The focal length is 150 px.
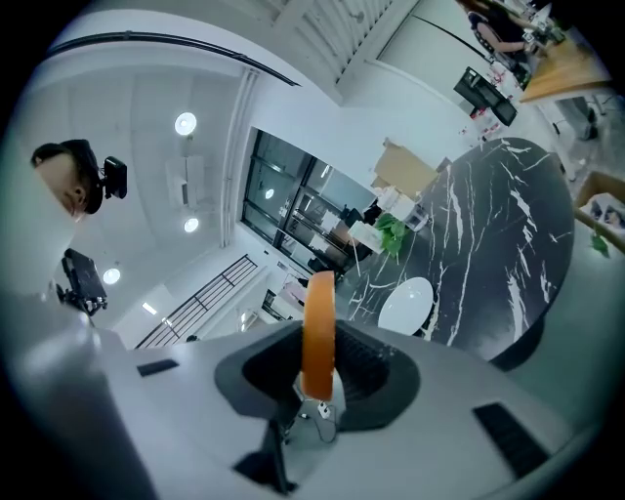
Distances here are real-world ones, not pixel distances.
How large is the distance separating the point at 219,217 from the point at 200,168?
186.8 centimetres

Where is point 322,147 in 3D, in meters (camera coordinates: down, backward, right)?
(-2.169, -2.820, 0.141)

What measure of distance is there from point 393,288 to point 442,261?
16.3 centimetres

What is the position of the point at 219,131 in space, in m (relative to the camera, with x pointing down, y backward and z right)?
(-3.163, -2.928, -2.607)

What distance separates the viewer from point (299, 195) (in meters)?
3.958

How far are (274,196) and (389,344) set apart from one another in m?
4.712

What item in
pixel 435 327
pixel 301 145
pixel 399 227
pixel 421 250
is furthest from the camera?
pixel 301 145

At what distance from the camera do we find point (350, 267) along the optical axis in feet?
13.519

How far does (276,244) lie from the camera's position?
4915mm

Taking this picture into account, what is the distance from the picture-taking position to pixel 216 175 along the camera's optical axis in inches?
146.90

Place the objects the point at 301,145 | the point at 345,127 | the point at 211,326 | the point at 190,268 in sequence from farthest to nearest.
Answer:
the point at 190,268
the point at 211,326
the point at 301,145
the point at 345,127

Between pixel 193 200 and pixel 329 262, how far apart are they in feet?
14.697

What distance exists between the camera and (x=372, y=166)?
261.5 cm

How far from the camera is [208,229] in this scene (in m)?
4.623

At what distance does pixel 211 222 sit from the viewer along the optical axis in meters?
4.584

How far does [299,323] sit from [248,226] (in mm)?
5648

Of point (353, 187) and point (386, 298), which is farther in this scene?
point (353, 187)

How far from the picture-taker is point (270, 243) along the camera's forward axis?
500.7 cm

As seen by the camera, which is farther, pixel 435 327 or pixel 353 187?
pixel 353 187

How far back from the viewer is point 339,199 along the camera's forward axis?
3605 mm

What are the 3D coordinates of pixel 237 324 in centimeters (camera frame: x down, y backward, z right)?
(298.4, -503.9, -307.4)

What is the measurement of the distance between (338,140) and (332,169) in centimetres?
74.1

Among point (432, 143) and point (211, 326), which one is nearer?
point (432, 143)
